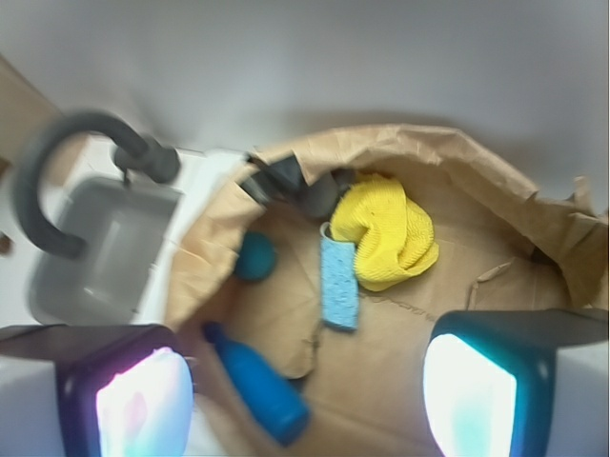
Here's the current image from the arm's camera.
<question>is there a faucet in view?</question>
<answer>yes, there is</answer>
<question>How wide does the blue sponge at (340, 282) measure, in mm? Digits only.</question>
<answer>27</answer>
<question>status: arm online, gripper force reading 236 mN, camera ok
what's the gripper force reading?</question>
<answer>236 mN</answer>
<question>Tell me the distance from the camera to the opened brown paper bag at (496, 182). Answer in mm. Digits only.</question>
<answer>183</answer>
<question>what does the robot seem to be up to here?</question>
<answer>it seems to be picking up or sorting items lying on brown paper next to a sink.</answer>
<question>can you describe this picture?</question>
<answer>a gripper's view of several small objects on crumpled brown paper, with a grey toy-like sink and faucet off to the left.</answer>
